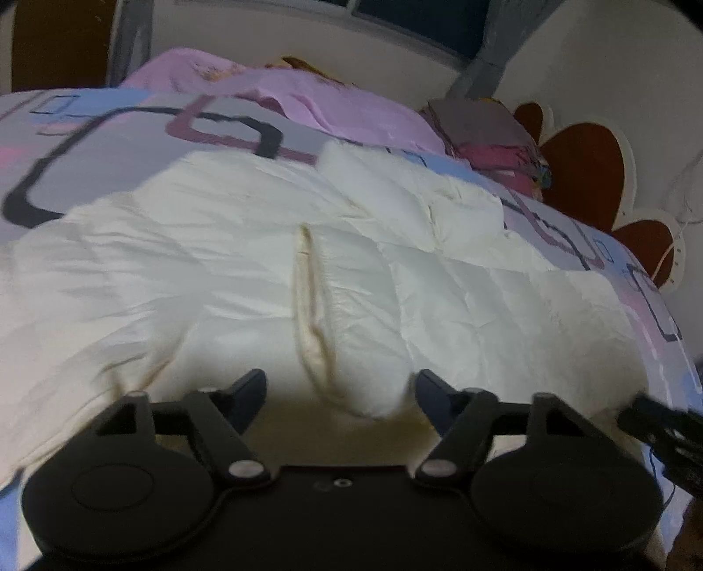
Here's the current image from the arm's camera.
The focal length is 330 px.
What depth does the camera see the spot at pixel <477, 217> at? 31.4 cm
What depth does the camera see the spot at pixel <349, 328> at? 17.0 cm
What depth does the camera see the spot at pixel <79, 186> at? 19.5 cm
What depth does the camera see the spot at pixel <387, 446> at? 15.8 cm
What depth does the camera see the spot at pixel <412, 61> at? 135.1 cm
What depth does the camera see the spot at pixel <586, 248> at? 53.2 cm
